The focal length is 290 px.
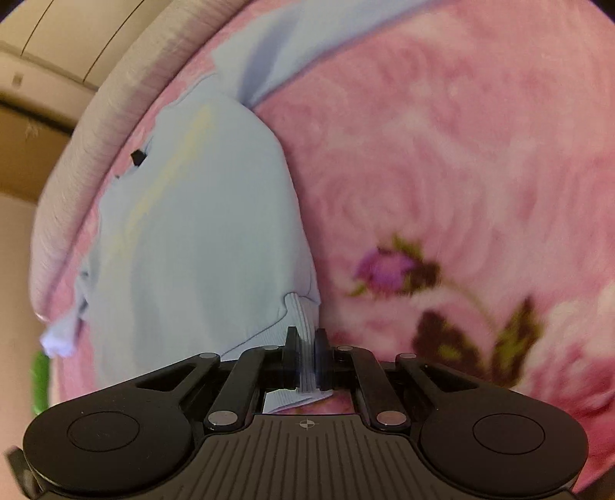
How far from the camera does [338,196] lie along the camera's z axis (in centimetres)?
20.0

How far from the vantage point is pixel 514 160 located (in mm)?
137

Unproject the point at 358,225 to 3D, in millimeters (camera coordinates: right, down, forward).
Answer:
(31, -25, 186)

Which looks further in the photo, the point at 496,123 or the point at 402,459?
the point at 496,123

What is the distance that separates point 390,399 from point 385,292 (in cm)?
10.7

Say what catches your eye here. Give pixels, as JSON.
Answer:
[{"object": "small black tag", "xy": [138, 157]}]

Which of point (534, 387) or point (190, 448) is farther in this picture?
point (534, 387)

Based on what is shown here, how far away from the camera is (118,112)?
0.49 metres

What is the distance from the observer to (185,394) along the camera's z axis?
0.06m

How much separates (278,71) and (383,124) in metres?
0.17

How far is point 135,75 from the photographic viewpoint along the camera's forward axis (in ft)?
1.54

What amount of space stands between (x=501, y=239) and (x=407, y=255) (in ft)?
0.19

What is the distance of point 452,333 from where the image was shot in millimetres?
140

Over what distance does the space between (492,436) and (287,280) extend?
0.13 meters

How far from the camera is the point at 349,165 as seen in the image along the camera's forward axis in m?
0.20

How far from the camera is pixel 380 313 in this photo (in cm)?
16.5

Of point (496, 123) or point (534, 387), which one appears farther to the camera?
point (496, 123)

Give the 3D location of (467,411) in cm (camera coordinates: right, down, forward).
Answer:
(3.7, 3.6, 5.4)
